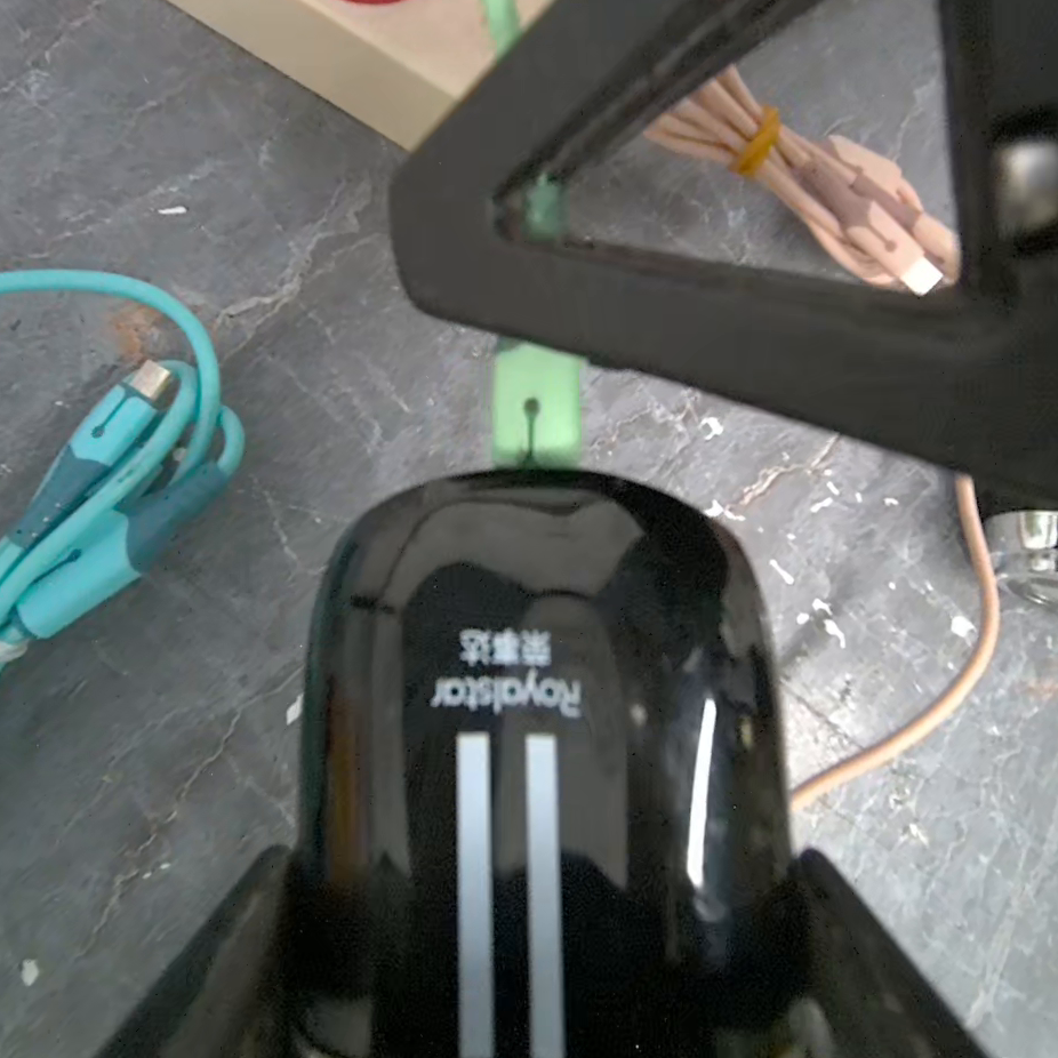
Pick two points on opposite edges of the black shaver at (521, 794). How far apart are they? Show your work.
Actual size ≈ 5.1 cm
Endpoints: (302, 795), (783, 793)
Size in the image = sqrt((783 - 302)^2 + (795 - 793)^2) = 481 px
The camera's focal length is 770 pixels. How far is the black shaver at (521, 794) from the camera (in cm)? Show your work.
Depth = focal length * actual size / size in the image = 770 * 5.1 / 481 = 8.2 cm
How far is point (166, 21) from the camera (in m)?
0.18
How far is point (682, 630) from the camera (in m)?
0.08
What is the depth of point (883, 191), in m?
0.19
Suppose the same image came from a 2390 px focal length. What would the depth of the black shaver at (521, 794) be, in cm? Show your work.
Depth = focal length * actual size / size in the image = 2390 * 5.1 / 481 = 25.3 cm
